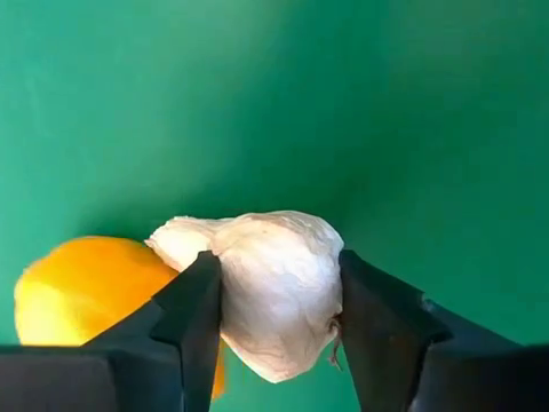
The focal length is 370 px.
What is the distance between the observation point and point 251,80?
4.25 inches

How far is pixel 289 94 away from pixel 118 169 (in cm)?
6.5

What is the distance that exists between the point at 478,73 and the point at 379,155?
32mm

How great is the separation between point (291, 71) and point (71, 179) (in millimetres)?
87

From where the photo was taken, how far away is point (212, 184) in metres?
0.126

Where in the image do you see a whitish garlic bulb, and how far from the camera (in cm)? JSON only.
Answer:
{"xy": [277, 287], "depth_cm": 9.3}

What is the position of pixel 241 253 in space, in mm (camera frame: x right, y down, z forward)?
(-9, 12, 95)

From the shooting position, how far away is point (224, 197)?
0.127 meters

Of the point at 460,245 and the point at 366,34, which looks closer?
the point at 366,34

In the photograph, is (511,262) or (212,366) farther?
(511,262)

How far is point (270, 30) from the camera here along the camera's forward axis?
0.101 metres

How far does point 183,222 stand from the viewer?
11.6 centimetres

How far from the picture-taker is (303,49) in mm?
103

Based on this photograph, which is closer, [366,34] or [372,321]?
[372,321]

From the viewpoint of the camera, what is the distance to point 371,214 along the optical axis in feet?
0.409

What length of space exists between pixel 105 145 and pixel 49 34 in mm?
37

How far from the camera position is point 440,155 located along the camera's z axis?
0.370 feet

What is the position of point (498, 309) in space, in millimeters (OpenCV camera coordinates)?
(79, 37, 137)

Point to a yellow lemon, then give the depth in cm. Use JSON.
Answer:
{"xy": [88, 299], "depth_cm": 10.3}
